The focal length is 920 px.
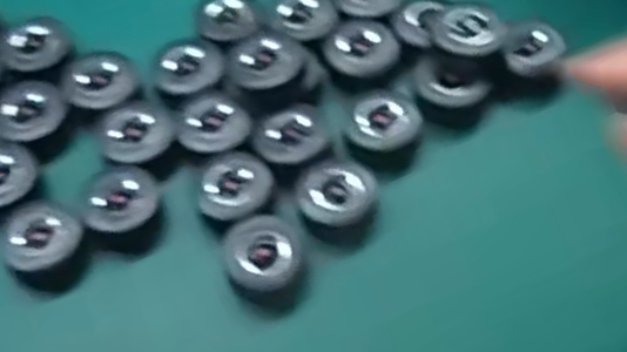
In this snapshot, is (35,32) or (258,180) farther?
(35,32)

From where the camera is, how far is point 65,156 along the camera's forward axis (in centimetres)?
46.2

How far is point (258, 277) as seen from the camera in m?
0.403

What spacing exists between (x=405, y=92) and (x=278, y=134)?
0.070m

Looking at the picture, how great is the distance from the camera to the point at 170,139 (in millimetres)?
446

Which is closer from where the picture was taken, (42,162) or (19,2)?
(42,162)

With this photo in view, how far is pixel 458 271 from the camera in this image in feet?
1.483

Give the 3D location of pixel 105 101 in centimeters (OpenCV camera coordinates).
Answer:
(-10.4, -3.7, 45.9)

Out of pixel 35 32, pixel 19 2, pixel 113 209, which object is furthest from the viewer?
pixel 19 2

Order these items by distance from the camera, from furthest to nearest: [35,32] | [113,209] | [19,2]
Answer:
[19,2]
[35,32]
[113,209]

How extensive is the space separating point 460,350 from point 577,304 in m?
0.060

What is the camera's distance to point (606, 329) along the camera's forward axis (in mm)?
441

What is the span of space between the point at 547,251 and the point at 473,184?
4.8cm

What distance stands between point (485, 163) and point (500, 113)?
0.026m

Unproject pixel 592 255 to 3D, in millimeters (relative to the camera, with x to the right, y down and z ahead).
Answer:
(135, 38, 446)

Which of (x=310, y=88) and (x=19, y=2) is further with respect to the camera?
(x=19, y=2)

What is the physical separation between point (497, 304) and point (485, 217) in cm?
4.3

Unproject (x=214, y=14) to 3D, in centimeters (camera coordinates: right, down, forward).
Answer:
(-5.2, -8.4, 48.2)

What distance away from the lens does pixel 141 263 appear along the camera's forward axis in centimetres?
43.5

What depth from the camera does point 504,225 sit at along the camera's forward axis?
0.453 m

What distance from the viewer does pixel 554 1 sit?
1.962 feet

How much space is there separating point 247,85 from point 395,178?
8.6 centimetres

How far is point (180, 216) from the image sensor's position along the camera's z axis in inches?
17.25
